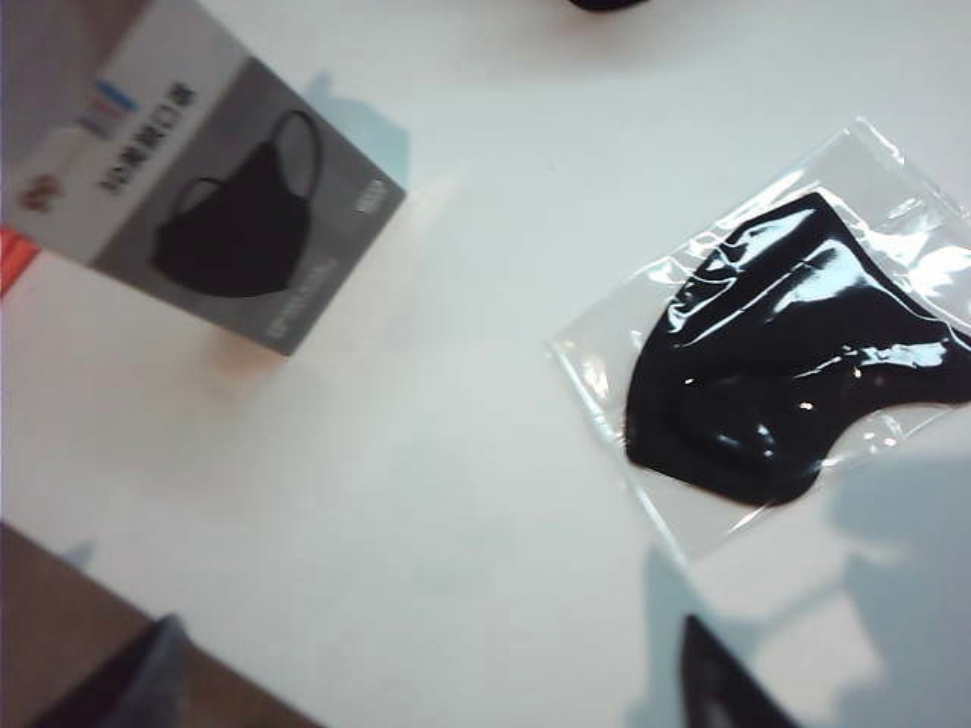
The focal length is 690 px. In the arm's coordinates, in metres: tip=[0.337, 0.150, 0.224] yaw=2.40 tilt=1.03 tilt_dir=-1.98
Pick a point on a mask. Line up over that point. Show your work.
Mask: pixel (791, 373)
Spot straight below the gripper: (730, 649)
Offset right in the picture ~ 0.035 m
Offset up in the picture ~ 0.098 m
Picture right, in the arm's axes = (cos(yaw), sin(yaw)) = (cos(2.40), sin(2.40)) = (-0.737, 0.675)
Picture up, in the arm's axes = (-sin(yaw), cos(yaw)) = (-0.675, -0.737)
Move = offset right * picture right + offset up * picture up = 0.035 * (-0.737, 0.675) + 0.098 * (-0.675, -0.737) = (-0.092, -0.049) m
Goal = tip + move = (0.337, 0.150) + (-0.092, -0.049) = (0.245, 0.101) m
Distance to move = sqrt((-0.092)**2 + (-0.049)**2) = 0.104 m
Lined up to begin with (within 0.02 m)? 0.104 >= 0.02, so no
